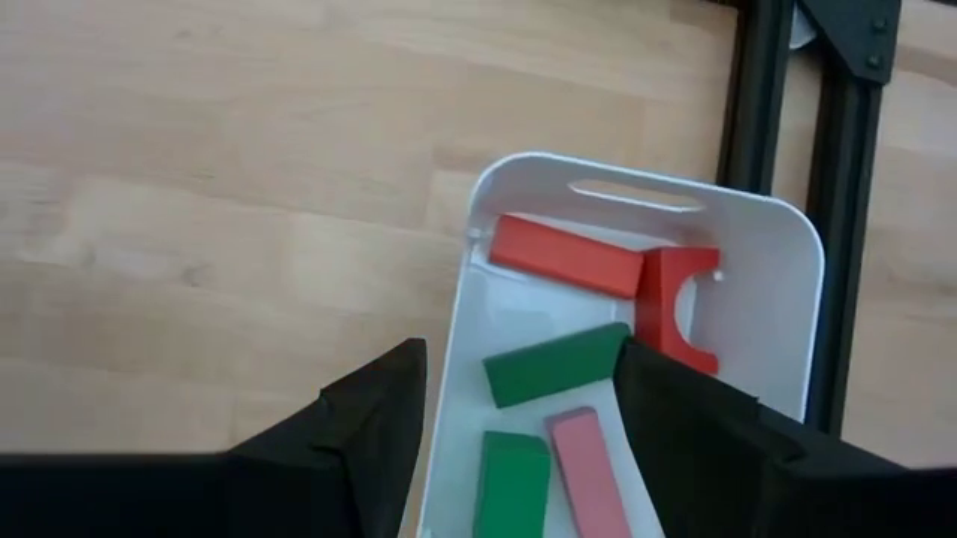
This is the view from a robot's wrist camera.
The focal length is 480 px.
Taking image rows numbered from the top, is the row of the red arch block at 673,262 minus the row of the pink bar at 576,435 negative or positive? Negative.
If someone viewed this photo upside down, would the red bar at 549,253 look lower than the pink bar at 576,435 to them? Yes.
